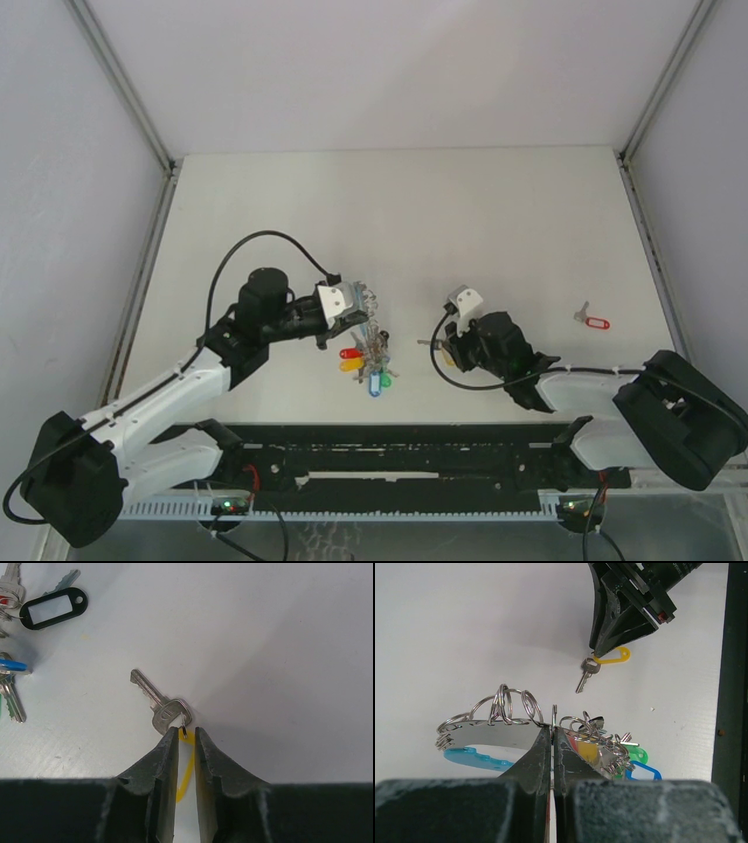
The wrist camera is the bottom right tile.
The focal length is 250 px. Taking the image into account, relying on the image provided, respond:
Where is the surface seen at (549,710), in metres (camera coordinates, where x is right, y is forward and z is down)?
(-0.015, 0.323, 0.009)

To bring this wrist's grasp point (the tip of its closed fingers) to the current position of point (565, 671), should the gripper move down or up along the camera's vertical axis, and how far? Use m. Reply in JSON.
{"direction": "up", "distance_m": 0.062}

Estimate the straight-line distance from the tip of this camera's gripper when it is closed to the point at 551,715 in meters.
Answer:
0.17

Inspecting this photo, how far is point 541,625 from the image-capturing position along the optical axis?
37.6 cm

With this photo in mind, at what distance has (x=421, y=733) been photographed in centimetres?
34.0

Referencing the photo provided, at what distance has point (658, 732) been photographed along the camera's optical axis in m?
0.29

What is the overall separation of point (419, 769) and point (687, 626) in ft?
1.32

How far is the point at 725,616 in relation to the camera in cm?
34.2

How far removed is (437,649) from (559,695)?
0.700 feet

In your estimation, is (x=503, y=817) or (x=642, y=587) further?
(x=642, y=587)

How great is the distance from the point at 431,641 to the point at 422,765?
0.644ft

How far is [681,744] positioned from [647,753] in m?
0.04

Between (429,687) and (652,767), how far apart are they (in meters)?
0.32

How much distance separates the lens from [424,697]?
1.180 feet

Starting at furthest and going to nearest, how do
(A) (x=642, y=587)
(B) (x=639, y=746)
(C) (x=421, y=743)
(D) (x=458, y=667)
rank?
(D) (x=458, y=667) → (C) (x=421, y=743) → (B) (x=639, y=746) → (A) (x=642, y=587)

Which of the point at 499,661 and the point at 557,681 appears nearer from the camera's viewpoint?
the point at 557,681

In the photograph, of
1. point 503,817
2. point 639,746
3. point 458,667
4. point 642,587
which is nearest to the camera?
point 503,817

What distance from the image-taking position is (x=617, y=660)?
13.20 inches

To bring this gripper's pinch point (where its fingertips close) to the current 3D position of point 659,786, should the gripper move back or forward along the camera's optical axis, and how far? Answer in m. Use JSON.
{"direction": "back", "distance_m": 0.116}

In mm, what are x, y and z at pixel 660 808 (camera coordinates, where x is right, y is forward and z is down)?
(13, 32, 13)

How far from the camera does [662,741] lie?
28.9cm

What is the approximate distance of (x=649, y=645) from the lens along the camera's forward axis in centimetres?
33.7

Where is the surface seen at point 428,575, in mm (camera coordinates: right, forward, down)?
(-246, 457, -235)

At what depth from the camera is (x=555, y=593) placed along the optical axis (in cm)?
39.4

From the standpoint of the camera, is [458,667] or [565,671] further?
[458,667]

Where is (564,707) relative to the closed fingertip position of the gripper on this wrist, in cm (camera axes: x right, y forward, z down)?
(0.8, 17.3, -1.3)

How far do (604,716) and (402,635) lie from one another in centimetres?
35.6
